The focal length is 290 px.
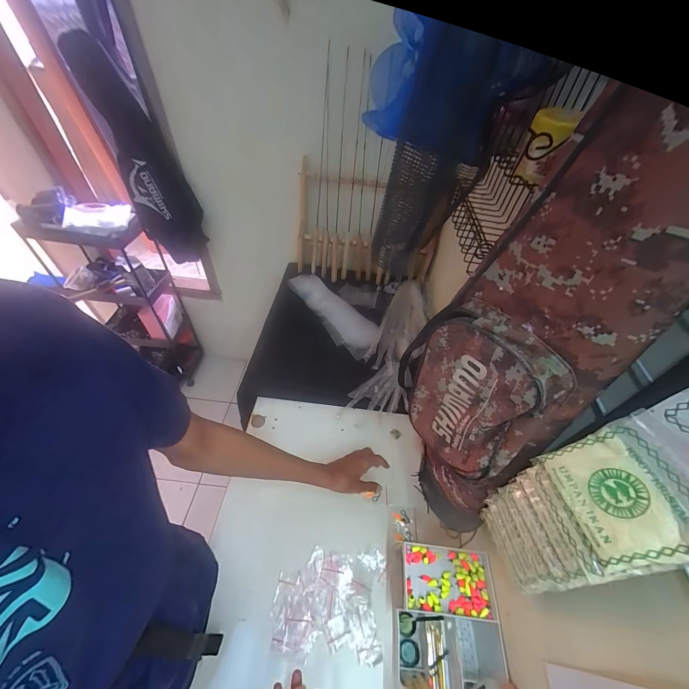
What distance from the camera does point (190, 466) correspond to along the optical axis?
410 millimetres

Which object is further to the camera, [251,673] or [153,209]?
[153,209]

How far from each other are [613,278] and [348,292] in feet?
2.93

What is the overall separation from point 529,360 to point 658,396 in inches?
3.40

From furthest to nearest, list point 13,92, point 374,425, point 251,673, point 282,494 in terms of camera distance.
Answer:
point 13,92 → point 374,425 → point 282,494 → point 251,673

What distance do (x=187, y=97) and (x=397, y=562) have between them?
4.129 ft

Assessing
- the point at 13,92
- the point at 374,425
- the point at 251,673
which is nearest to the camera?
the point at 251,673

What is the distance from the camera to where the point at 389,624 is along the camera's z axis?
0.51 meters

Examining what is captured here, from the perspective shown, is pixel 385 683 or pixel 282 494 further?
pixel 282 494

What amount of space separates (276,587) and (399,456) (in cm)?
35.0

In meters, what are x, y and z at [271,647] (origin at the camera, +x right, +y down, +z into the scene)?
(-0.118, 0.491, 0.474)

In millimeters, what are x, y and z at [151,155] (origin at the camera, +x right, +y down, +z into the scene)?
(-574, -564, 870)

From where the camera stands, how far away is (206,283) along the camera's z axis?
4.346 feet

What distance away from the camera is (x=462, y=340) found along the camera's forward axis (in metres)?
0.34

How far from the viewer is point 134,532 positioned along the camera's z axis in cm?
29.6

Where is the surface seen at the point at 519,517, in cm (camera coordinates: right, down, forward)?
(19.8, 19.6, 33.1)

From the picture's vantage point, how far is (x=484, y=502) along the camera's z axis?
0.41 m

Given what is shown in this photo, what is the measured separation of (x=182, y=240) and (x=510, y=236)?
103.0cm

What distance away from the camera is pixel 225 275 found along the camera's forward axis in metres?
1.34

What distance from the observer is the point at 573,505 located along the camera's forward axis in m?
0.26

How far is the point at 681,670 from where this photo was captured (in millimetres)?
225

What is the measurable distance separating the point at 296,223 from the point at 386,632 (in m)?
1.06

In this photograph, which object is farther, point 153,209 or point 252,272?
point 252,272
